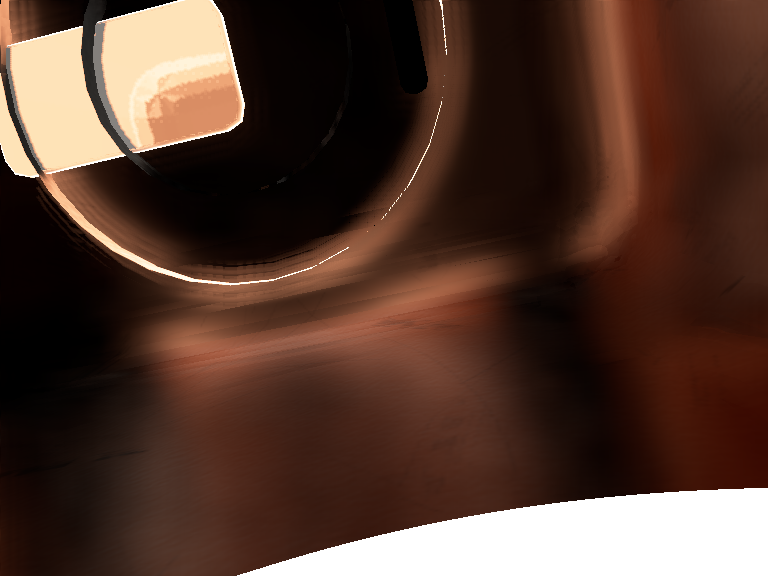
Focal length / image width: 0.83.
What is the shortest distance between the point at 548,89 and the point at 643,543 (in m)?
0.046

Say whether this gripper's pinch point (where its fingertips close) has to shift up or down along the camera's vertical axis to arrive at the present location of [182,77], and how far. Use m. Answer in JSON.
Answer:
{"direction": "up", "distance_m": 0.018}

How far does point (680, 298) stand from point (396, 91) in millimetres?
32

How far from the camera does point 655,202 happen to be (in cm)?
5.0

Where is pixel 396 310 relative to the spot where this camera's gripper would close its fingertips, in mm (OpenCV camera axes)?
(1, 3, -104)

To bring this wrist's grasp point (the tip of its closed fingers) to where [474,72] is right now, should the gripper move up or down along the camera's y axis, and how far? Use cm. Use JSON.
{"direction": "up", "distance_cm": 1.8}

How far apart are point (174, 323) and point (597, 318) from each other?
39 mm

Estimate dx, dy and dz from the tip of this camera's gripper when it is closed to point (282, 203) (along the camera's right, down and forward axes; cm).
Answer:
(-1.0, -0.7, -9.8)

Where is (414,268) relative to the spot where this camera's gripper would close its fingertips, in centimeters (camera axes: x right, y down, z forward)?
(0.2, 0.0, -10.0)

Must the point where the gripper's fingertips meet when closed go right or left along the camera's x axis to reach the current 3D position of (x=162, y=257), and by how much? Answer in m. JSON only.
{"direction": "left", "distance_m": 0.022}

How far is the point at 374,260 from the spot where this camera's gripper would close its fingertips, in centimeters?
9.9

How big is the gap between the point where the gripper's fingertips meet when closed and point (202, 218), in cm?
9.9

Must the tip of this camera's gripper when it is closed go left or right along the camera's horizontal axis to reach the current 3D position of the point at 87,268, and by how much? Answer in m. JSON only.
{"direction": "left", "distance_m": 0.030}

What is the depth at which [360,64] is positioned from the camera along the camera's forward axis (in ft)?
0.192

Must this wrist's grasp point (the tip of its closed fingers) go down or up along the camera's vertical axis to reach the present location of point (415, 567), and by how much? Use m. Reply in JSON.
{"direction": "down", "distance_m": 0.021}

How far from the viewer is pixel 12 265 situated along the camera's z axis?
0.064 metres

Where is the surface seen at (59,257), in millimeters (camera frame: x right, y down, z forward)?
(-32, -3, 64)

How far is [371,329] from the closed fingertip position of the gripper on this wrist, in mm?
107

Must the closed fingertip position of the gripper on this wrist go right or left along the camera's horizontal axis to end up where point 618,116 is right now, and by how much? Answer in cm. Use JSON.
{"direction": "right", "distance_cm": 1.9}

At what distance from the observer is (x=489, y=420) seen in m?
0.027
